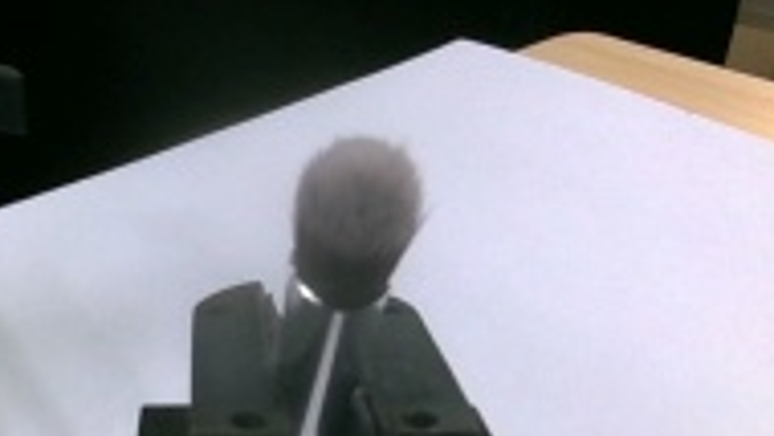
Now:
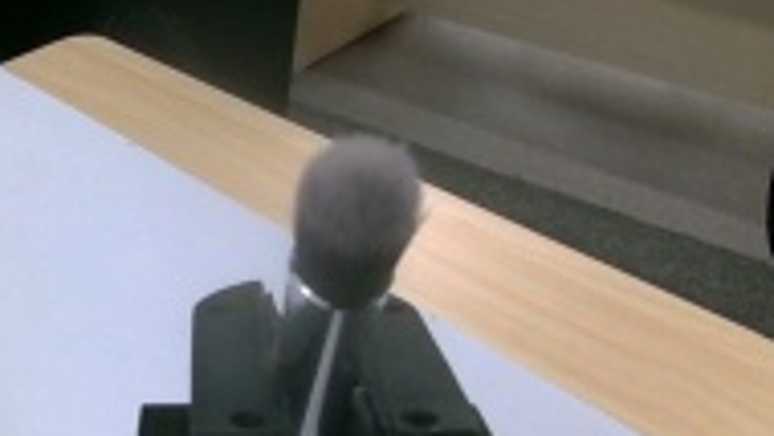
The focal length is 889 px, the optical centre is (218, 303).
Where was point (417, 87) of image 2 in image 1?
out of view
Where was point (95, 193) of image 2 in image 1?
[662, 154]
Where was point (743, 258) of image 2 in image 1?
out of view
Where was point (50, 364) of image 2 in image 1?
[666, 295]
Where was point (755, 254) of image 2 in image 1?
out of view
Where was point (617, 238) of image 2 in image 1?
out of view
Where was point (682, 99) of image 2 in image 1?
out of view
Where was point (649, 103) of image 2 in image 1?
out of view
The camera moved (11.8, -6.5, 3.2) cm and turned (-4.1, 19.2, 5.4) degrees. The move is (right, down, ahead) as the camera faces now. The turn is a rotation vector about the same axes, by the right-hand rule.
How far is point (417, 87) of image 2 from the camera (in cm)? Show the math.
Match in image 1: out of view, so can't triangulate
Depth by eye ≈ 189.9 cm
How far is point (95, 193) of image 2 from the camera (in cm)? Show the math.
Match in image 1: (662, 154)
Lens distortion: small
With the camera's turn undone = (662, 154) rotated by (4.1, -19.2, -5.4) degrees = (320, 80)
Parallax in x = 320 − 95 = 225 px
Pixels from centre = 320 − 218 = 102 px
Depth = (focal length × move right − pixels from centre × move ahead) / parallax = (889 × 11.8 − 102 × 3.2) / 225 = (10490.2 − 326.4) / 225 = 10163.8 / 225 = 45.2 cm
